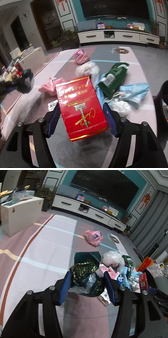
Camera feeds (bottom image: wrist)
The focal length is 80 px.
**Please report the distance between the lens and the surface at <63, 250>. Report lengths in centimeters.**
About 27.3 centimeters.

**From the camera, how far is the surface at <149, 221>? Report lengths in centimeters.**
About 169.4 centimeters.

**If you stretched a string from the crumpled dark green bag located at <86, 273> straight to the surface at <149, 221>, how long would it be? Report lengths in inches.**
About 110.4 inches.

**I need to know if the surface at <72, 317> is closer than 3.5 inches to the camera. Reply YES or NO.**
NO.

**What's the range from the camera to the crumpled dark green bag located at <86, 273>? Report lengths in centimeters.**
About 10.9 centimeters.

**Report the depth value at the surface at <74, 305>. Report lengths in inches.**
About 6.4 inches.

